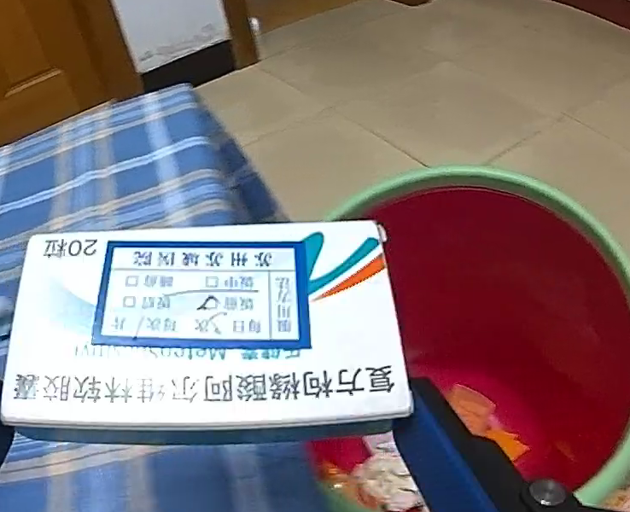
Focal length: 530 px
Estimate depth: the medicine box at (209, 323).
roughly 106 mm
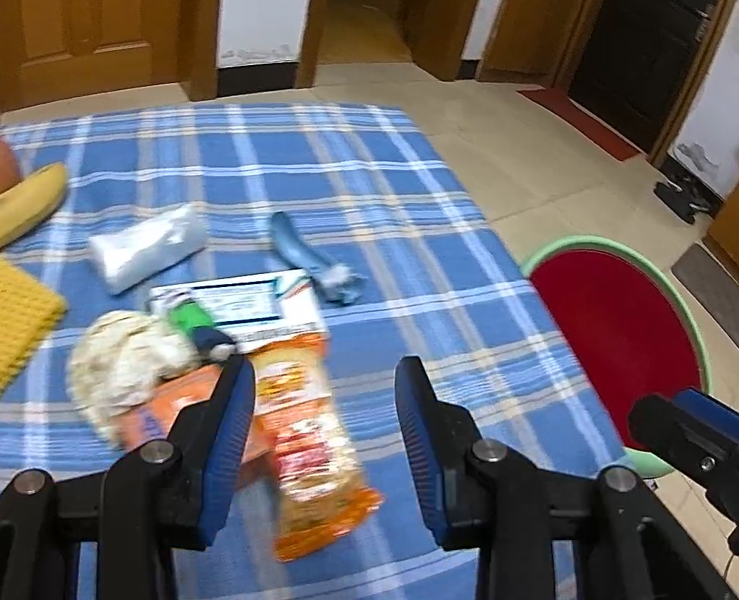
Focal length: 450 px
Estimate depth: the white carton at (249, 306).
roughly 232 mm
